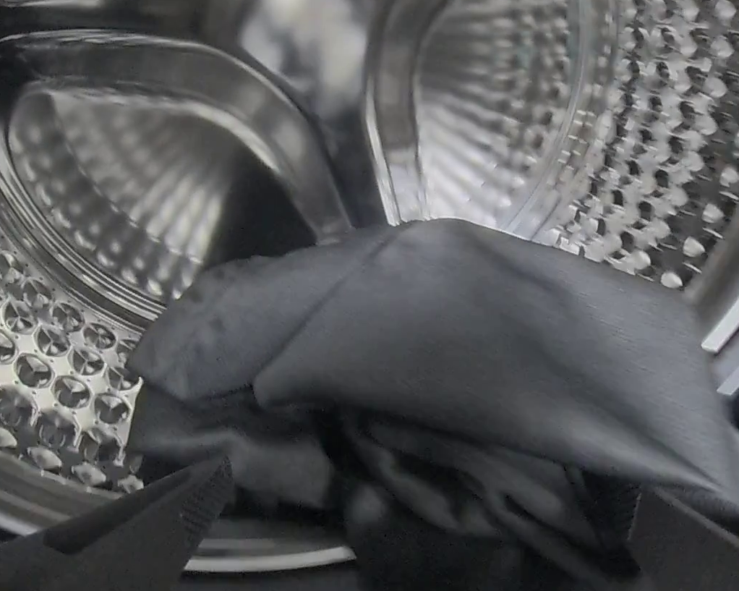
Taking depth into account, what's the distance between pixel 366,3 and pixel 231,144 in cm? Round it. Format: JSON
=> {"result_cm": 12}
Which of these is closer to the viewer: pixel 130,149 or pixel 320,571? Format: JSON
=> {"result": "pixel 320,571"}
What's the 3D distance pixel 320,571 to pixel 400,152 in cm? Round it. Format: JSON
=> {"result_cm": 24}
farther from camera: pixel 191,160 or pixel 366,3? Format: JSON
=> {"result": "pixel 191,160"}
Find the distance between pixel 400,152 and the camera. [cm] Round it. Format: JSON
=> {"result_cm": 25}
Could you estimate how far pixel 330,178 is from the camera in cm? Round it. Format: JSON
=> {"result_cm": 25}
